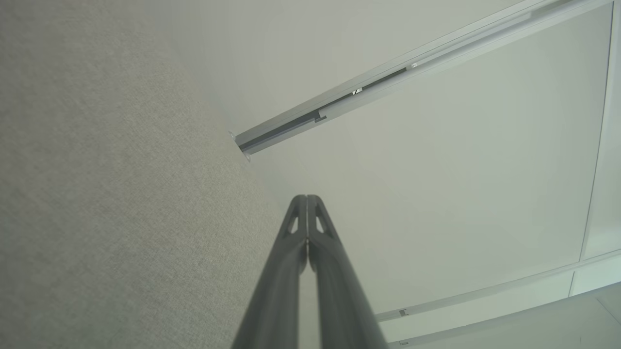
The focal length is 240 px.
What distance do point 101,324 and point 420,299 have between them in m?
1.219

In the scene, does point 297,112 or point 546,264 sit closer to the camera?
point 297,112

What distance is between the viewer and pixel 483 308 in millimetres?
1064

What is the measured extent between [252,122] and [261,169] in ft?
0.507

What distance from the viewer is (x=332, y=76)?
1.964ft

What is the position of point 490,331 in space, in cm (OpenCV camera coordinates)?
(79.3, 64.9, 102.1)

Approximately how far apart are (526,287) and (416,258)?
1.762 ft

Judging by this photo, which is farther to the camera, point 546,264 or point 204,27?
point 546,264

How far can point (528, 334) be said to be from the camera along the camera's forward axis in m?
1.015

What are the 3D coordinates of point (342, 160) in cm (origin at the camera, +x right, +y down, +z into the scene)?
(9.7, -7.7, 73.0)

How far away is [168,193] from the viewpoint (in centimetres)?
20.7

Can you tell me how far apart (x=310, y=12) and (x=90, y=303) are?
61.5 cm

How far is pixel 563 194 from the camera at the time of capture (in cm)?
76.8

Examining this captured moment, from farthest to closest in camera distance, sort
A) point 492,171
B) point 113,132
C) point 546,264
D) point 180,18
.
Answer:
point 546,264 → point 492,171 → point 180,18 → point 113,132

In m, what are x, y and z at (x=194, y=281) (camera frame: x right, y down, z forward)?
(-0.097, 0.081, 0.197)

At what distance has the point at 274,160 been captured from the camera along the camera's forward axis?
0.734m

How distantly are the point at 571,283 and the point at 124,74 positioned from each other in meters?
1.602

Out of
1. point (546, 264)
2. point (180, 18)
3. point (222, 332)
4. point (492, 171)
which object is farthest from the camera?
point (546, 264)

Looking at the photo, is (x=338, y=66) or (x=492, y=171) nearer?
(x=338, y=66)

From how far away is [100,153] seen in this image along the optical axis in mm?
163

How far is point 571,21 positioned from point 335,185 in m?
0.714

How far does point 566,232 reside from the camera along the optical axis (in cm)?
85.2

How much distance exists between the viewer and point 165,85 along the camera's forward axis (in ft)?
0.870
